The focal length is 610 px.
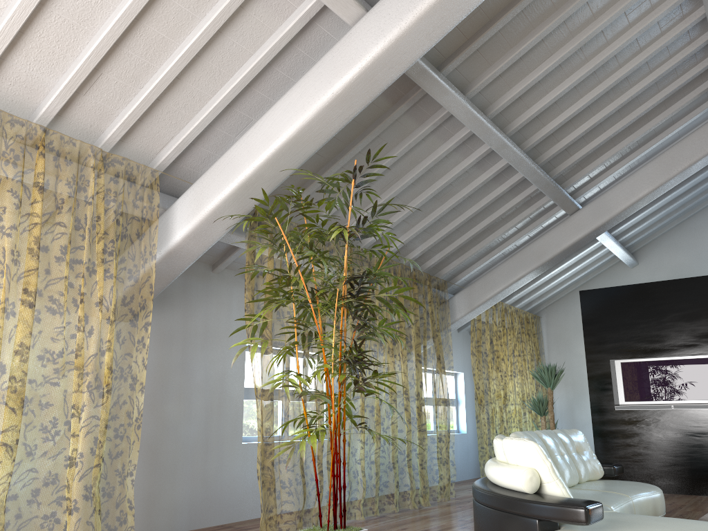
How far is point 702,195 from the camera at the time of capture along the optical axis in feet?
29.1

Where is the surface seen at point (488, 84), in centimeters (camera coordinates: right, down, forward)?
(111, -149, 506)

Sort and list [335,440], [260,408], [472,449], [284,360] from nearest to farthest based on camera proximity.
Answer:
[335,440] < [284,360] < [472,449] < [260,408]

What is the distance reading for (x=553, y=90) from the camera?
5.46 m

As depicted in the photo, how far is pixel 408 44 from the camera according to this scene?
3.57 m

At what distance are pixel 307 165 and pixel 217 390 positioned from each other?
2187 millimetres

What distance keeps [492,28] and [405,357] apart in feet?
30.9

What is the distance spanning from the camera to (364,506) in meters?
8.78

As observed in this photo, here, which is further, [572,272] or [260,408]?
[260,408]

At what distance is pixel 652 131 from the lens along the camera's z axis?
22.3 ft

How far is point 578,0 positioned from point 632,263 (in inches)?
235

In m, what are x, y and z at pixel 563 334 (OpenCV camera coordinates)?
(3.47, 1.14, 10.15)

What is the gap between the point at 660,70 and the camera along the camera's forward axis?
5.78 m

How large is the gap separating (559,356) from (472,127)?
6232mm

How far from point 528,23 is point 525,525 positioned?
356 centimetres

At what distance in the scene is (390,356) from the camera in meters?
14.2

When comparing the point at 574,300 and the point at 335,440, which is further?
the point at 574,300

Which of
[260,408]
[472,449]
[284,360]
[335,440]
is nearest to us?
[335,440]

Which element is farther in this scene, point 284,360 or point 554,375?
point 554,375

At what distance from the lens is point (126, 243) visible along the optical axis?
920cm

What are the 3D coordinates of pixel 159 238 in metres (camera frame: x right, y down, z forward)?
(-1.39, -0.20, 4.39)

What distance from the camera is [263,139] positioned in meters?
3.94

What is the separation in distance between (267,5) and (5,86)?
5.13 ft
